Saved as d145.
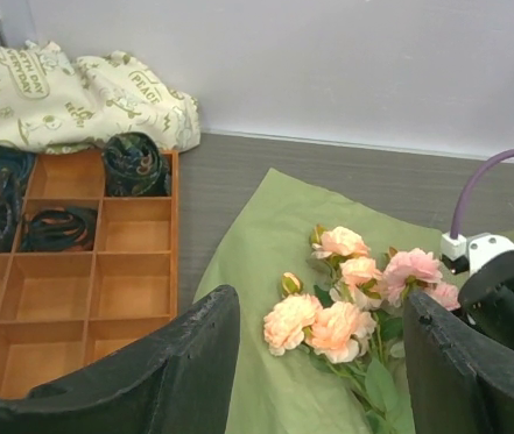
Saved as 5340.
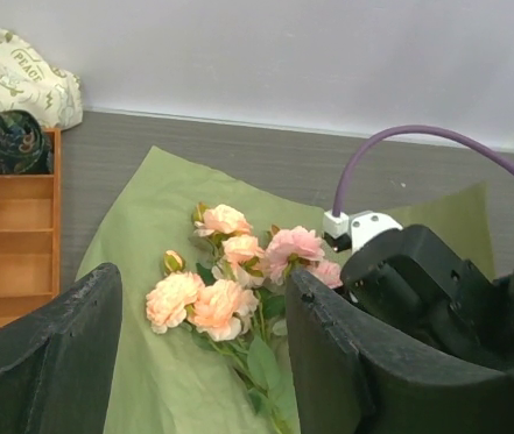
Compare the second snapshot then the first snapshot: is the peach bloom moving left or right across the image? right
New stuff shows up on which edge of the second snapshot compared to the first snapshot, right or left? right
